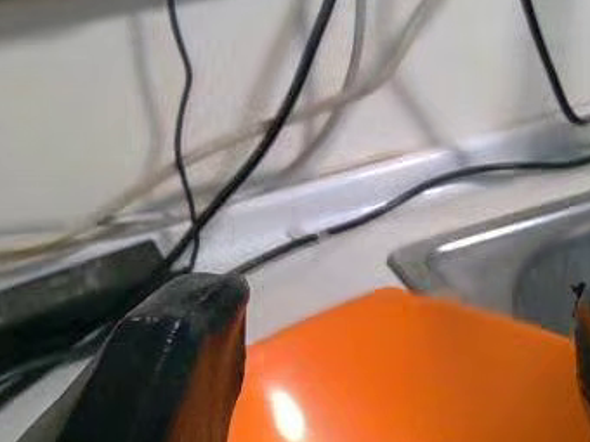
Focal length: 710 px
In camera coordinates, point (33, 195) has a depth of 18.7 in.
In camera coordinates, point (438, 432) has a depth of 11.2 in.
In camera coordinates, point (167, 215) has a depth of 19.2 in.
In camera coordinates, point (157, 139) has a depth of 18.9 in.
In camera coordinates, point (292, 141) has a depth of 19.9 in.
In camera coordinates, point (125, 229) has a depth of 19.1 in.
